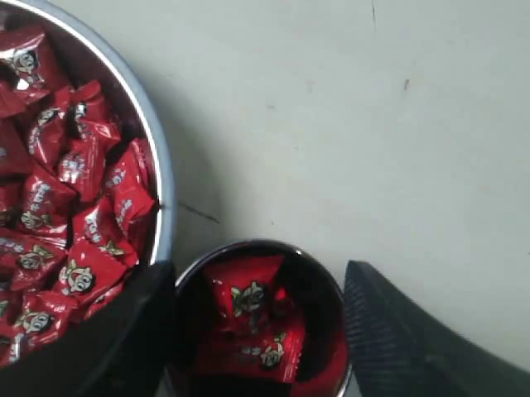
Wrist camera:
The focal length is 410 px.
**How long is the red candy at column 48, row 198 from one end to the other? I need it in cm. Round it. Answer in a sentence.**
Measured along its longest side, the red candy at column 48, row 198 is about 3 cm.

